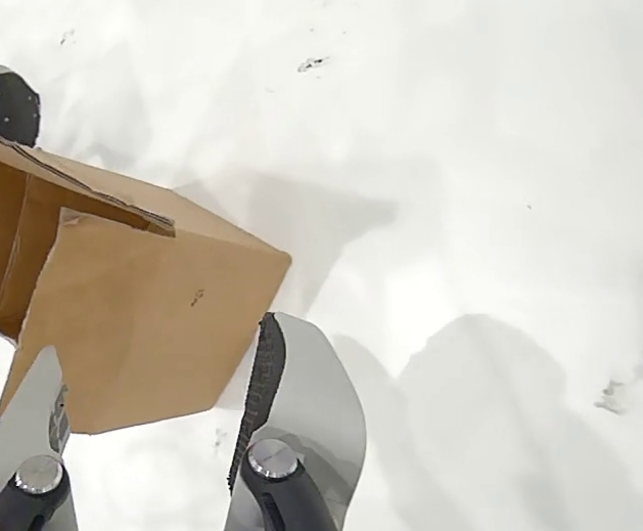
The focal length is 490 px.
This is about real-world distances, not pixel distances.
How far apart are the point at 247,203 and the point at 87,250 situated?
0.110 meters

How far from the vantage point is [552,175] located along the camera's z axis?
0.587 ft

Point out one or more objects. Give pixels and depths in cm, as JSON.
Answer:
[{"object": "carton", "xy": [144, 270], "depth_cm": 14.2}]

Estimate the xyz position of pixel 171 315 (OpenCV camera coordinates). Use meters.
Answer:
(-0.052, 0.017, 0.164)

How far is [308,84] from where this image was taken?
0.219 meters

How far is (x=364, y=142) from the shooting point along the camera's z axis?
0.206 metres

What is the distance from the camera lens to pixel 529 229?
0.180 m

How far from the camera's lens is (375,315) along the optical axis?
19.8 cm

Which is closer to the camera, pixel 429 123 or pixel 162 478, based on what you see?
pixel 429 123

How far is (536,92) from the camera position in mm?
183

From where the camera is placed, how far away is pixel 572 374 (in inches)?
6.71

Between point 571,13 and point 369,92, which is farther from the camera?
point 369,92

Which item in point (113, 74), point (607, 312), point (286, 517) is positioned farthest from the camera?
point (113, 74)

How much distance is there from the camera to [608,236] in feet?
0.561

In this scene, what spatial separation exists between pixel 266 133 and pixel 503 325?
0.403ft

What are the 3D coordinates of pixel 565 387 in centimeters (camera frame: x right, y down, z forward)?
(7.3, 3.8, 17.1)

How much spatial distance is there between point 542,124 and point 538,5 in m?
0.038

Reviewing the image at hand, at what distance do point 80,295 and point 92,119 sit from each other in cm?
19.0
